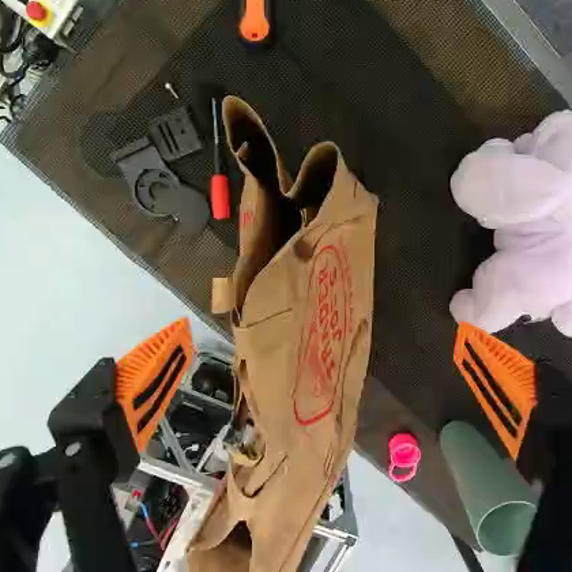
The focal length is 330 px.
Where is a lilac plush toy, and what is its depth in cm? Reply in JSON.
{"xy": [539, 189], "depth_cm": 34.0}
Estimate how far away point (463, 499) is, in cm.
46.1
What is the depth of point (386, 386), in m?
0.561
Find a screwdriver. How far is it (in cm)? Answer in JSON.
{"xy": [219, 189], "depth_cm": 46.8}
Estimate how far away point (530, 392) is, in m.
0.122
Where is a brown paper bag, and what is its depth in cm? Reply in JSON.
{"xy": [298, 293], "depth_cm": 24.7}
